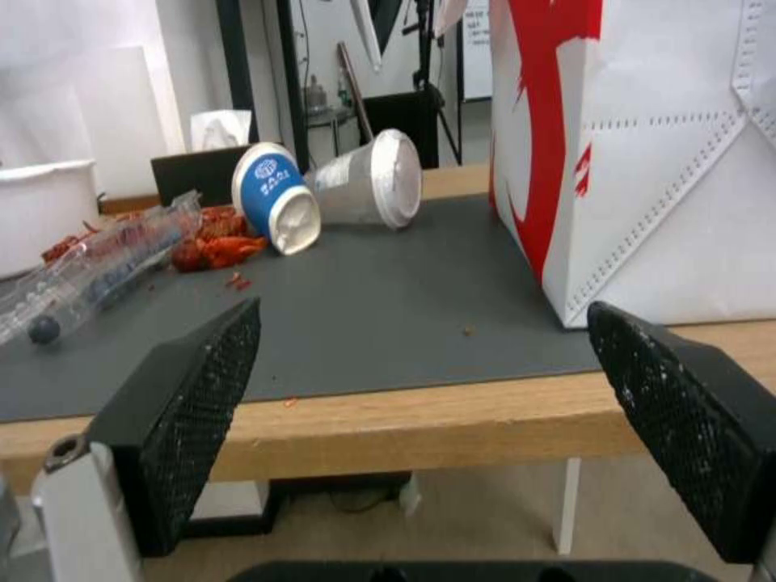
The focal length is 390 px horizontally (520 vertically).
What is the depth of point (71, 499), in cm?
6.2
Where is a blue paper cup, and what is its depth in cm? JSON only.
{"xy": [275, 199], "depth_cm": 44.5}
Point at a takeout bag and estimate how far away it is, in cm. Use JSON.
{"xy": [646, 153], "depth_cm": 20.8}
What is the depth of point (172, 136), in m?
0.811
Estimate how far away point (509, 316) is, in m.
0.265
